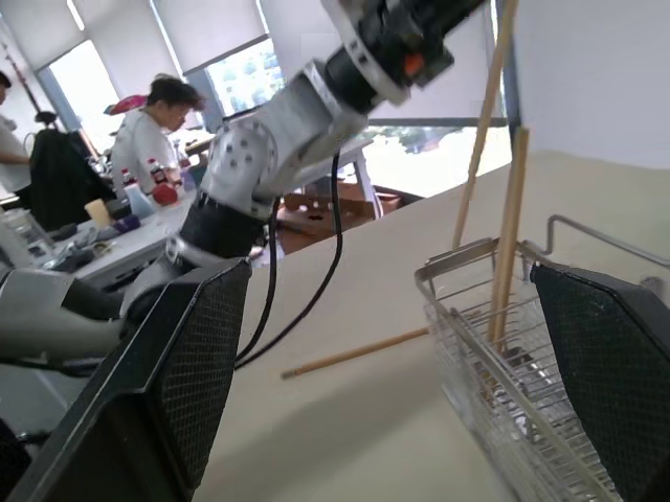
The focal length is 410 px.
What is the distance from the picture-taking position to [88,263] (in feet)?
3.877

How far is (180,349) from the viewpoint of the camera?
0.063 meters

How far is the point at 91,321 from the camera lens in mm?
339

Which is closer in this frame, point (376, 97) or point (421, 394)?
point (376, 97)

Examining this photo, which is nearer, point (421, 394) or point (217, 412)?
point (217, 412)

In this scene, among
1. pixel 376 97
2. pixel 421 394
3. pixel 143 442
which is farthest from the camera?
pixel 421 394

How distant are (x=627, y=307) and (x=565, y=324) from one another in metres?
0.019

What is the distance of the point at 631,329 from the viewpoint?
6.6 centimetres

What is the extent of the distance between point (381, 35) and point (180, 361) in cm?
24.6

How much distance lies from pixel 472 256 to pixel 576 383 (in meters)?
0.228

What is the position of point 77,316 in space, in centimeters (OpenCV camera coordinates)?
(-20.6, 5.4, 33.7)

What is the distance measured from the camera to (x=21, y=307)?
324 millimetres

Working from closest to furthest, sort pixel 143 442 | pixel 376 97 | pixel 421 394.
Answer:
1. pixel 143 442
2. pixel 376 97
3. pixel 421 394

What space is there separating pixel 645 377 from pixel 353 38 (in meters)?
0.248

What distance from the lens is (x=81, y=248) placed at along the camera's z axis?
4.036 ft

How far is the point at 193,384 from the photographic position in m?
0.066

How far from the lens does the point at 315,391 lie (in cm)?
43.9

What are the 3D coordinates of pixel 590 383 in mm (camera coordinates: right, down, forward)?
(49, 25, 77)

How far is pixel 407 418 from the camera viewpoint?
1.230ft

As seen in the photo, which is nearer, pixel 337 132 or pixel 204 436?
pixel 204 436

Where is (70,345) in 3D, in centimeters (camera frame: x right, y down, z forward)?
(-20.9, 7.7, 33.1)

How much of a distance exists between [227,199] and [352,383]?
0.795ft

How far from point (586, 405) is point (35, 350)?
0.385 m
